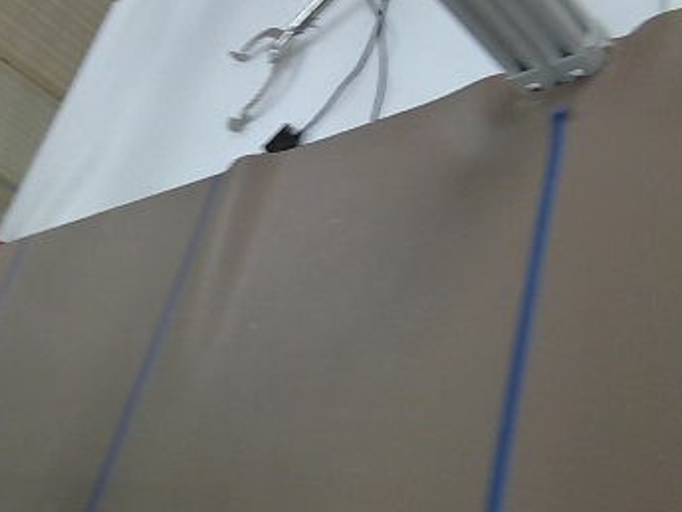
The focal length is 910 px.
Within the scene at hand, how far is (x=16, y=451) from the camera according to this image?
0.96m

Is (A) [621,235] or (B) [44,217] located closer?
(A) [621,235]

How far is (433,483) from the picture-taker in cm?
57.3

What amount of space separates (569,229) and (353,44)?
557 millimetres

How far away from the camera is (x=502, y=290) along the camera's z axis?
2.001 ft

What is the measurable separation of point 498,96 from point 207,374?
1.114 ft

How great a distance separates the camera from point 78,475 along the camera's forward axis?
0.86 meters

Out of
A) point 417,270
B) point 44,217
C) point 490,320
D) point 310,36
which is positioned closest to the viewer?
point 490,320

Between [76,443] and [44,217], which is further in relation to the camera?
[44,217]

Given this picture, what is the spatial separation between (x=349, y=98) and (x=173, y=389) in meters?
0.41

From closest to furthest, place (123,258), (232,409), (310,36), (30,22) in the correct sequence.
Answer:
(232,409)
(123,258)
(310,36)
(30,22)

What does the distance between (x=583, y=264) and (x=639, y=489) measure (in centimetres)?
14.5

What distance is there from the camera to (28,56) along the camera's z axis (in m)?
2.04

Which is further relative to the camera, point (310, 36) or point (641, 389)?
point (310, 36)

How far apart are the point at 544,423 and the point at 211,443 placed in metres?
0.31

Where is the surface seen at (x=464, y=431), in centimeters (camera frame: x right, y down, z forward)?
(7.5, 10.7, 57.5)

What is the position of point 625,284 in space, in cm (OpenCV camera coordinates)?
(16.5, 1.6, 54.8)

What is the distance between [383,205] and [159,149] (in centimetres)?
65.5

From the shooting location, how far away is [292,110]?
3.620 feet

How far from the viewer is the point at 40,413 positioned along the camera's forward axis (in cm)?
97.0

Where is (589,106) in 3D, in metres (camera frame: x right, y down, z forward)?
(0.170, -0.103, 0.636)

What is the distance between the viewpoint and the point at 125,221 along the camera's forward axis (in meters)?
1.06

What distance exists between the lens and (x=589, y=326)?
1.806 ft
